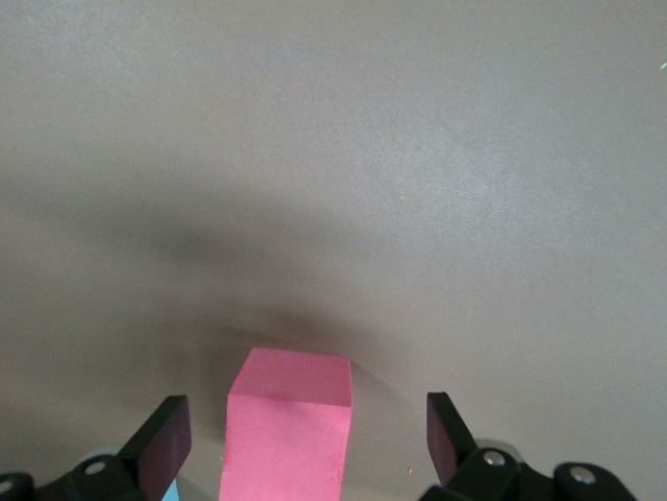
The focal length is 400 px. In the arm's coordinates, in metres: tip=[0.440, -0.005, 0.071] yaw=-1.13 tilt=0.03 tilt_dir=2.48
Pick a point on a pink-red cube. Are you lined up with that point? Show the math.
Pink-red cube: at (287, 423)
Going straight down, the gripper lands at: (319, 336)
Gap right in the image: about -0.012 m
Gap up in the image: about -0.020 m
Image right, in the arm's axes = (cos(yaw), sin(yaw)) = (cos(-1.13), sin(-1.13)) = (0.427, -0.904)
Image up, in the arm's axes = (-sin(yaw), cos(yaw)) = (0.904, 0.427)
Move = gap right * image right + gap up * image up = -0.012 * (0.427, -0.904) + (-0.020) * (0.904, 0.427) = (-0.023, 0.002) m
Target = tip + move = (0.440, -0.005) + (-0.023, 0.002) = (0.417, -0.003) m
Length of the move = sqrt((-0.023)^2 + 0.002^2) = 0.023 m
Lined up (within 0.02 m)? 0.023 >= 0.02, so no
